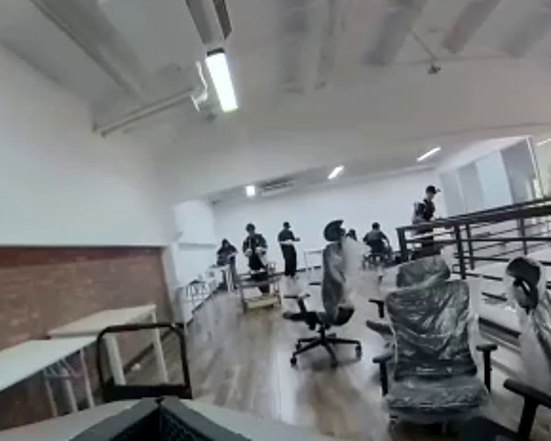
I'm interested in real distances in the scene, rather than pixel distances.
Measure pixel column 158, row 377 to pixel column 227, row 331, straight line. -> 1.51 m
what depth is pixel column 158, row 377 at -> 2.35 m
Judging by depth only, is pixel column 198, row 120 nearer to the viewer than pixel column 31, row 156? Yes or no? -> No
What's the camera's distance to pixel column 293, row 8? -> 2.91 m
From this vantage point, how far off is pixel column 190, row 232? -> 5.21 m
